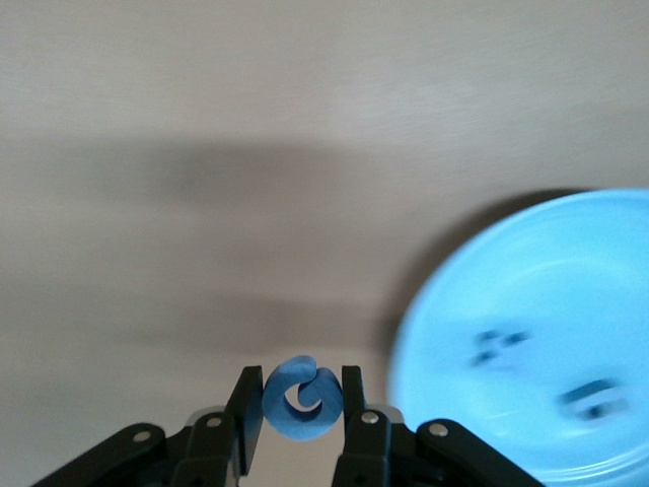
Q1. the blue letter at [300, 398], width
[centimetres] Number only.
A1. 2.9

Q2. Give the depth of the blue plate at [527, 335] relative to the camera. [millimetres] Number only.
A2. 218

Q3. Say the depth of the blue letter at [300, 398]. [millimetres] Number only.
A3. 146

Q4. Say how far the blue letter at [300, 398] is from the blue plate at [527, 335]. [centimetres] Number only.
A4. 14.3

